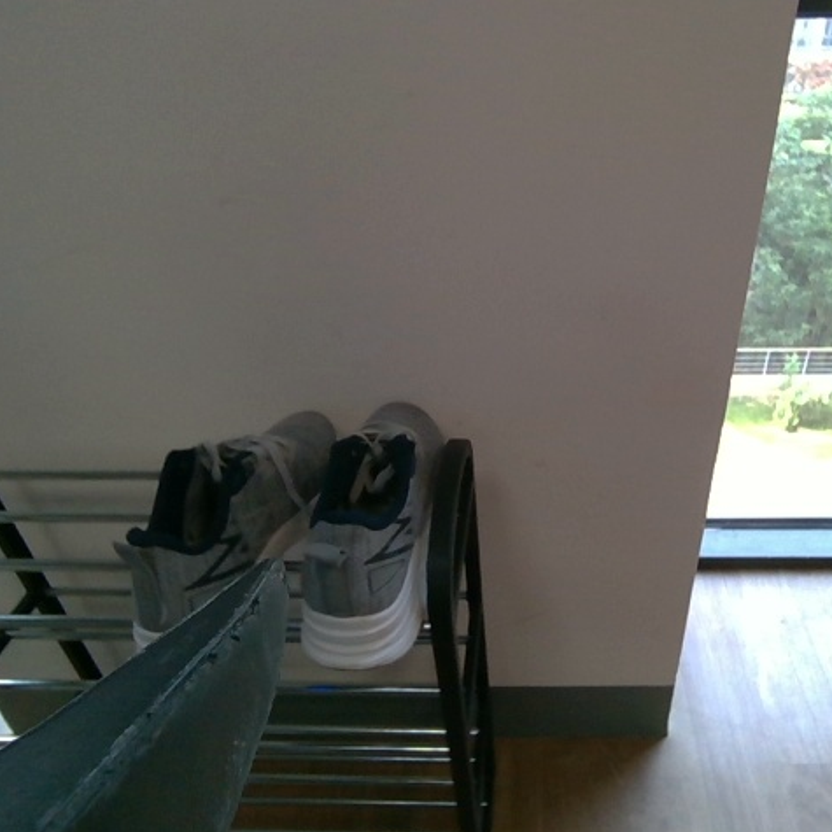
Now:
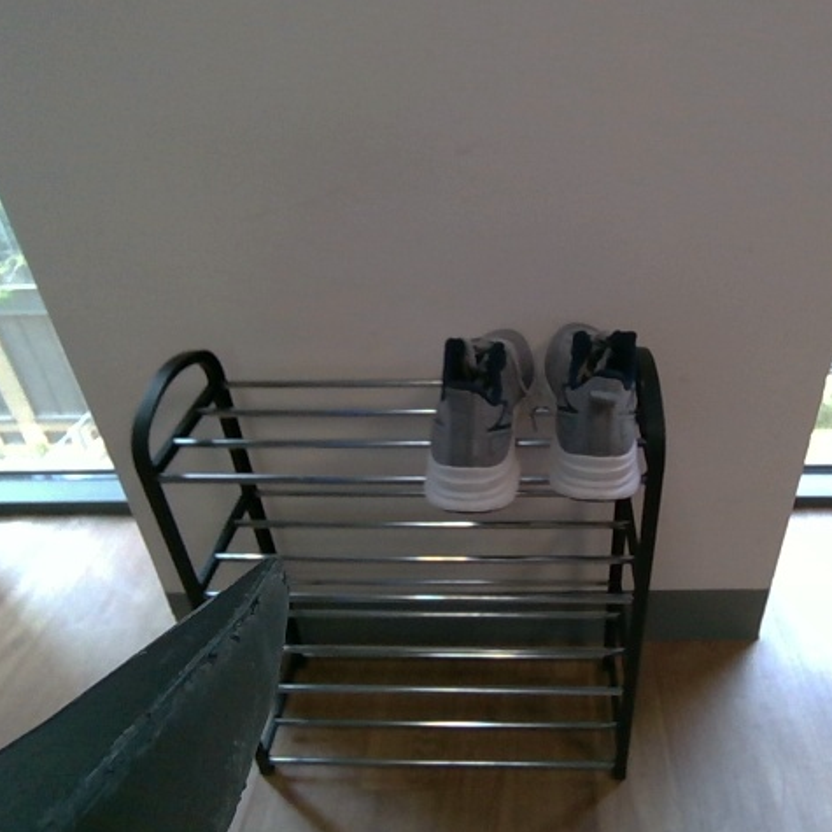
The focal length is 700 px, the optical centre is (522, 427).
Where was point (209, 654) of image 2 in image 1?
on the gripper
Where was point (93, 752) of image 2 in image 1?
on the gripper
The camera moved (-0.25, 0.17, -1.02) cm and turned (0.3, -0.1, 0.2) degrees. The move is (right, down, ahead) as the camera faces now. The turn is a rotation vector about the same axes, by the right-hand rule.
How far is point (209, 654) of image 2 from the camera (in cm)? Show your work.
In image 1: it moves with the camera, so can't triangulate
Estimated depth ≈ 7.8 cm
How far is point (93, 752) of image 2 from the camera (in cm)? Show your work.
In image 1: it moves with the camera, so can't triangulate
Estimated depth ≈ 6.3 cm
